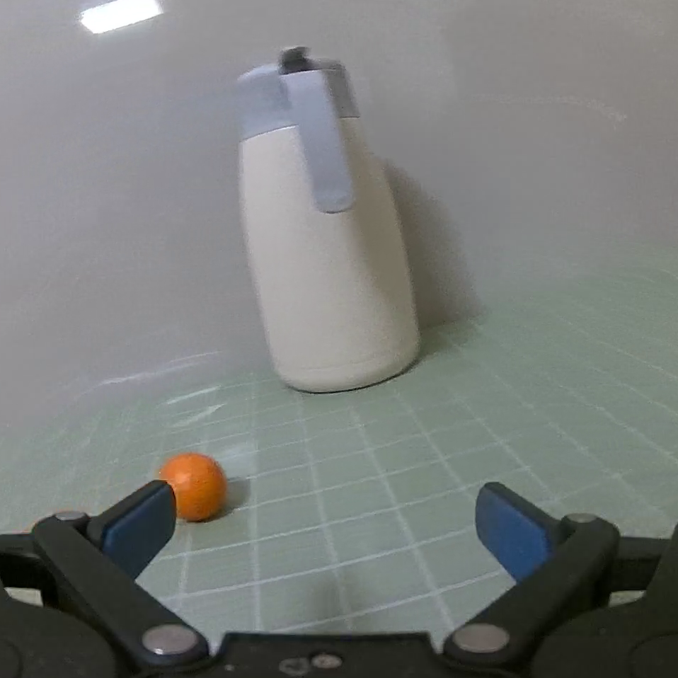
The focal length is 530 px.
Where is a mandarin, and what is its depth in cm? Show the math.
Position in the image: (194, 487)
Edges: (181, 454), (212, 519)
Size in the image = √((212 - 181)² + (519 - 454)²) = 72 px
True size ≈ 3.9 cm
Distance = focal length × true size / size in the image = 530 × 3.9 / 72 = 28.7 cm
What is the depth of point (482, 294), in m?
0.528
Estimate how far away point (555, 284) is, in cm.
53.4
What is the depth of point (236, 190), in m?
0.480
